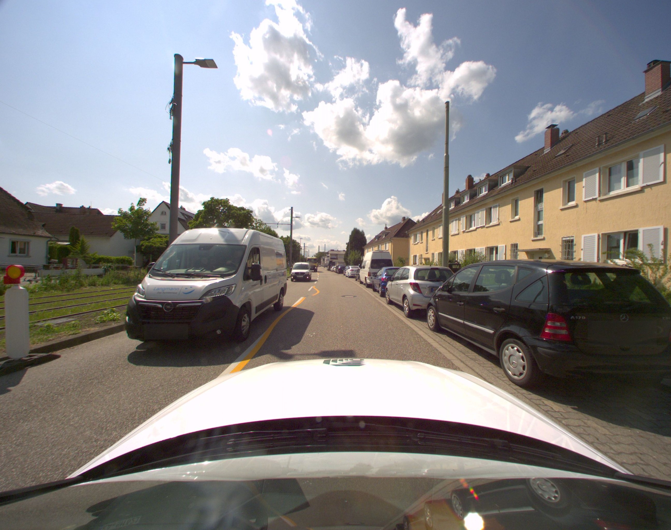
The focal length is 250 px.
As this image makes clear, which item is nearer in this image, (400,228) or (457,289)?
(457,289)

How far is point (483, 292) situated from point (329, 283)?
674 inches

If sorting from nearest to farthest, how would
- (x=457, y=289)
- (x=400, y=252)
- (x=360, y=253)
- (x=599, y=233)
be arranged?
(x=457, y=289)
(x=599, y=233)
(x=400, y=252)
(x=360, y=253)

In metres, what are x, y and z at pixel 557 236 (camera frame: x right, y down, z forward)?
(11.26, -1.41, 13.02)

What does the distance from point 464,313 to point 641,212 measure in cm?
1102

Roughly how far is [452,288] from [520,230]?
549 inches

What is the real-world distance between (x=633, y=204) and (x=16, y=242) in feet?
151

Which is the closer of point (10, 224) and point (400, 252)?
point (10, 224)

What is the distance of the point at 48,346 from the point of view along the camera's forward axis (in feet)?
14.5

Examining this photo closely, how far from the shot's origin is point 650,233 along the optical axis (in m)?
9.24

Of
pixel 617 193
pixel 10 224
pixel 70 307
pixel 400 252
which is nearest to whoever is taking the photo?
pixel 70 307

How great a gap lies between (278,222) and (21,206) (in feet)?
84.4

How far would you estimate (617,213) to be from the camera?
407 inches

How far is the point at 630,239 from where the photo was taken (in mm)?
10680

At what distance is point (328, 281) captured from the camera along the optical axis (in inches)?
904

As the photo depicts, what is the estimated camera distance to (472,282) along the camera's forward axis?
427 cm

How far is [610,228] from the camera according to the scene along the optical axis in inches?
418

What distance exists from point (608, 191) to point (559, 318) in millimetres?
12716

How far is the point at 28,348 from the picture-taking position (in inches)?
154

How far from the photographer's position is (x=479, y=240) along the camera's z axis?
19.7 meters

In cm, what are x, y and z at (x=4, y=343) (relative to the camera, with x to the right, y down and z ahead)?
(-613, 144, 458)

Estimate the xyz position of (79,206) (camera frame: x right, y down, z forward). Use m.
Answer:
(-48.78, -10.46, 47.06)

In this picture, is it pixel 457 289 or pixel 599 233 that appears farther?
pixel 599 233
